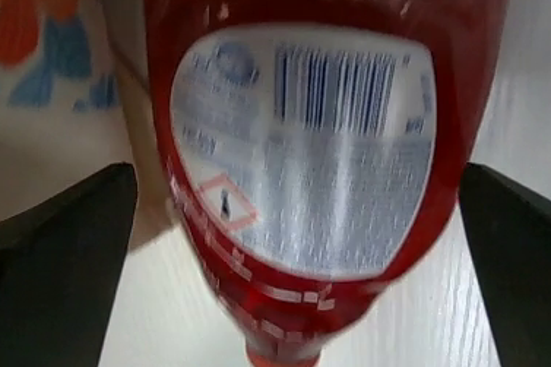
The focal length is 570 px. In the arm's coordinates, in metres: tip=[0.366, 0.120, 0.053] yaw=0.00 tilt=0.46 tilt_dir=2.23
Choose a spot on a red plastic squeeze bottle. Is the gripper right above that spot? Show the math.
Red plastic squeeze bottle: pixel (312, 142)
Spot straight below the gripper: (295, 178)
Error right in the image ≈ 0.004 m
Error up in the image ≈ 0.012 m
Image right, in the arm's axes = (cos(yaw), sin(yaw)) = (cos(0.00), sin(0.00)) = (1.000, 0.000)
Image up, in the arm's axes = (-sin(yaw), cos(yaw)) = (0.000, 1.000)
Move = error right × image right + error up × image up = 0.004 × (1.000, 0.000) + 0.012 × (0.000, 1.000) = (0.004, 0.012) m
New position = tip + move = (0.366, 0.120) + (0.004, 0.012) = (0.370, 0.132) m
Length of the move = √(0.004² + 0.012²) = 0.013 m
Lined up (within 0.02 m)? 0.013 < 0.02, so yes
